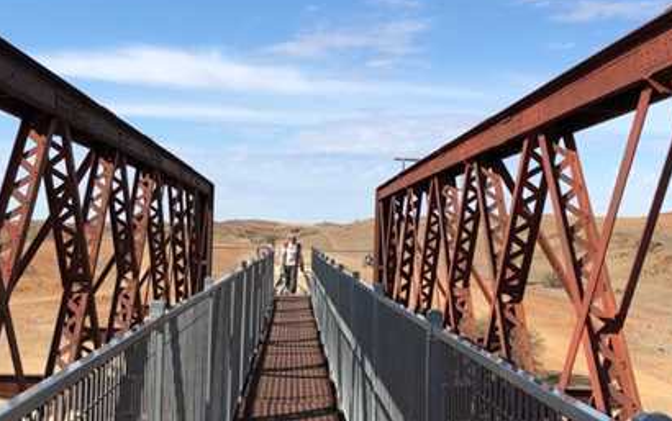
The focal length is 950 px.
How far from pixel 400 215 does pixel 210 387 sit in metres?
15.7

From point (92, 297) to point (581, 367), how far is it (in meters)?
16.9

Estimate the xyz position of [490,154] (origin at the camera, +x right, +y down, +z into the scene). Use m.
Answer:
(2.06, -0.74, 12.78)

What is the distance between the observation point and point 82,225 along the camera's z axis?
10857 millimetres

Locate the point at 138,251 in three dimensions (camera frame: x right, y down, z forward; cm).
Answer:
(-337, 70, 1610)

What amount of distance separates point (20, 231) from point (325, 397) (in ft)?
18.5

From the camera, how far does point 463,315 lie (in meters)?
16.4

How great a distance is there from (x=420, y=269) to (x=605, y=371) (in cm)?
886

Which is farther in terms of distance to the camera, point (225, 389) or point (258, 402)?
point (258, 402)

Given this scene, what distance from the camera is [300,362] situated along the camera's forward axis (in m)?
16.7

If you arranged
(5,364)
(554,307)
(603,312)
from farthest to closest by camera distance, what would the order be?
(554,307), (5,364), (603,312)

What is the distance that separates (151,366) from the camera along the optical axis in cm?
475

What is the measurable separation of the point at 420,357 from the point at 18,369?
5.58 metres

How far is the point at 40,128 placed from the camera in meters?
10.1

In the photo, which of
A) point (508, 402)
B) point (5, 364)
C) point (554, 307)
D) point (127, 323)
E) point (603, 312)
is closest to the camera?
point (508, 402)

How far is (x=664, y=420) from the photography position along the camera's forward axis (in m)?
2.30

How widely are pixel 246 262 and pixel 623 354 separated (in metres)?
6.49

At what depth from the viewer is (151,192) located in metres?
17.4

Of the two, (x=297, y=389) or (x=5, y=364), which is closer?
(x=297, y=389)

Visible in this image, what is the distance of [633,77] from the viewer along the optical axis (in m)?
7.33

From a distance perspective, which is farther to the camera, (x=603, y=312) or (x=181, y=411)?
(x=603, y=312)

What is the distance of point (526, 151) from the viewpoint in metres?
10.5

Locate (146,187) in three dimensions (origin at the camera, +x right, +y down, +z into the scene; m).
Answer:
(-3.47, -0.42, 17.32)
